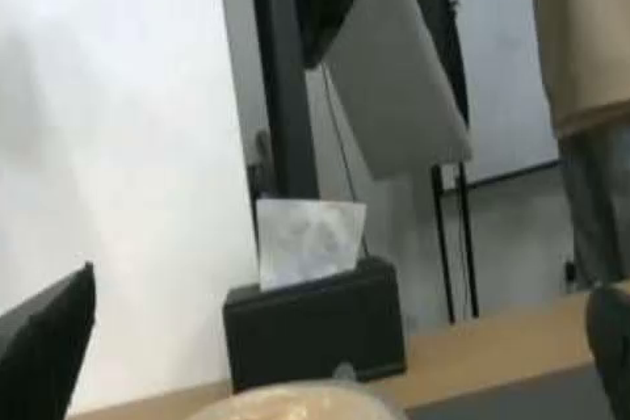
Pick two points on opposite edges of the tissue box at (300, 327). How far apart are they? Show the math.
Physical size ≈ 19.7 cm
Endpoints: (225, 337), (401, 314)
Size in the image = √((401 - 225)² + (337 - 314)²) = 177 px
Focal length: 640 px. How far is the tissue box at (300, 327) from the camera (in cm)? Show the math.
Depth = focal length · physical size / size in the image = 640 · 19.7 / 177 = 71.2 cm
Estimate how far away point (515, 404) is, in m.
0.56
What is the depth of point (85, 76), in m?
0.84
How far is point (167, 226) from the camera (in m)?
0.86
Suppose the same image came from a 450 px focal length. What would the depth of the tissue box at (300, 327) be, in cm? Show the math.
Depth = focal length · physical size / size in the image = 450 · 19.7 / 177 = 50.1 cm
